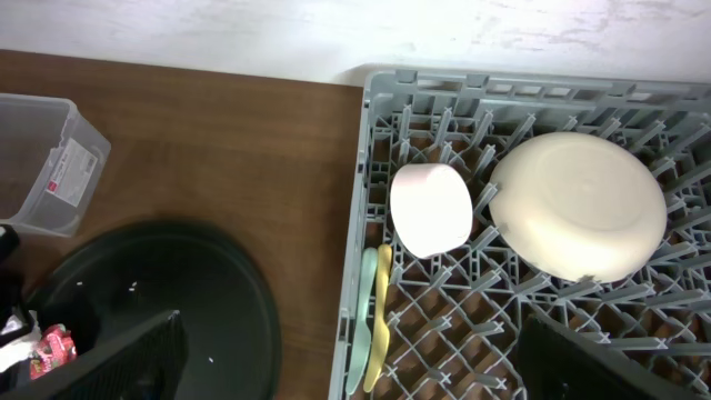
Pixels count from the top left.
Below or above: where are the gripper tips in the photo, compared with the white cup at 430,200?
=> below
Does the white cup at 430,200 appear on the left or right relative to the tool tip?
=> right
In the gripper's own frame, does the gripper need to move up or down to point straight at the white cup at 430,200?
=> down
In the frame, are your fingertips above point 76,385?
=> yes
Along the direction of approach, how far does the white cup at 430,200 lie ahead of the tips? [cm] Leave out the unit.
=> 29.9
